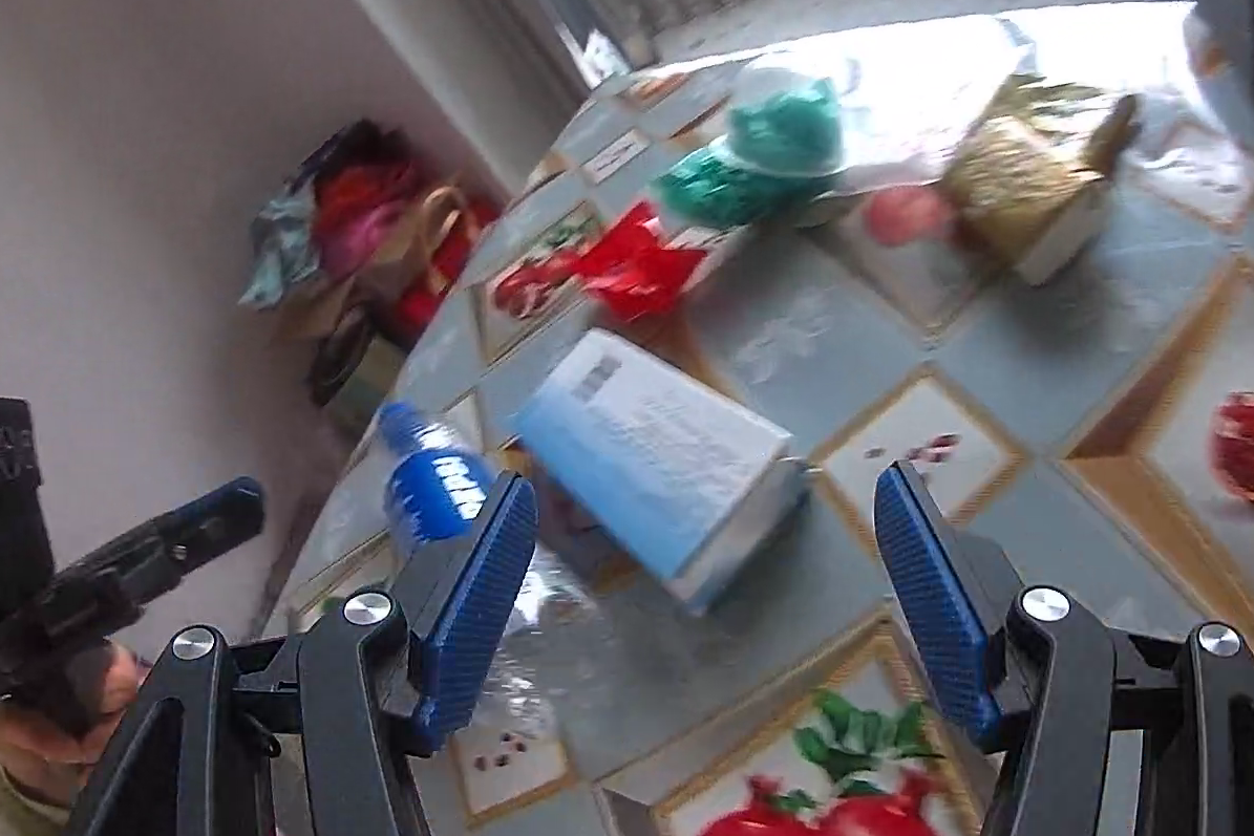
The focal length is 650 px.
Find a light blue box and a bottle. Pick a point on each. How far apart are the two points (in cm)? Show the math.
Light blue box: pixel (664, 455), depth ≈ 23.9 cm
Bottle: pixel (436, 484), depth ≈ 26.6 cm
Difference in the image plane ≈ 10.7 cm
Depth difference = 26.6 − 23.9 = 2.7 cm
Total distance = √(difference in the image plane² + depth difference²) = √(10.7² + 2.7²) = 11.0 cm
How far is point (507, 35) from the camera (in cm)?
132.7
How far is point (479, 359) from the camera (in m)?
0.419
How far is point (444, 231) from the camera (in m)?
1.270
